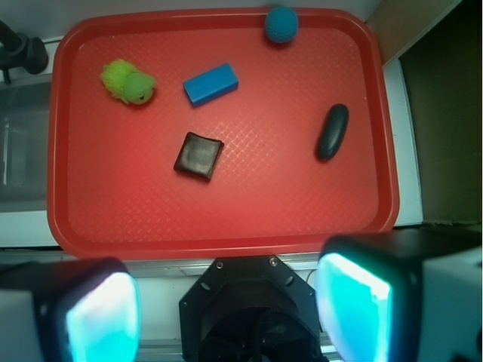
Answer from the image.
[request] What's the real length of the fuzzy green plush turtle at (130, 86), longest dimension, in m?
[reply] About 0.061 metres
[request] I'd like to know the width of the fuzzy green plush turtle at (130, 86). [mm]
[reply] About 39 millimetres
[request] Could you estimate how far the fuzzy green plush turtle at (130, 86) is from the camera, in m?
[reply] About 0.265 metres
